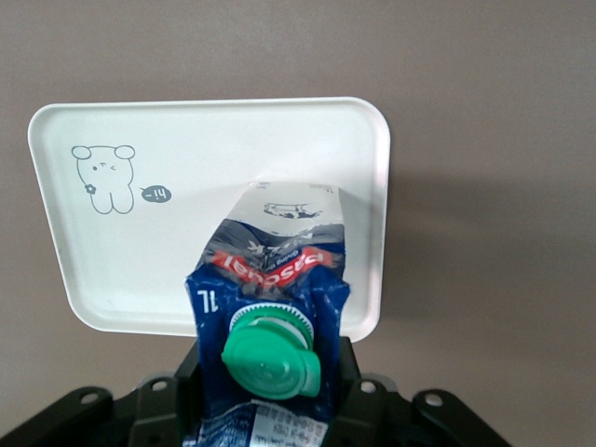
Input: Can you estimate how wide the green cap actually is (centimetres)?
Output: ~3.0cm
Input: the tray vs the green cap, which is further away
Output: the tray
